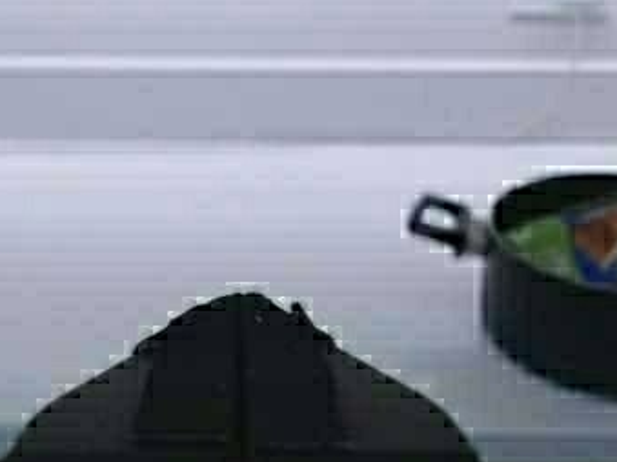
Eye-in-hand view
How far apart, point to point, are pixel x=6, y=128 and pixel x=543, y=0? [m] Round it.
0.60 m
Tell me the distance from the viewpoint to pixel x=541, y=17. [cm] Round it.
132 cm
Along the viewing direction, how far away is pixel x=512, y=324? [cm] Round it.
94 cm
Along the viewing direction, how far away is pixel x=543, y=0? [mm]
1310 mm
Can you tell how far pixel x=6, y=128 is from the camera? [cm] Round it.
133 cm
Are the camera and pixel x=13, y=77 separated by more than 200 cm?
no
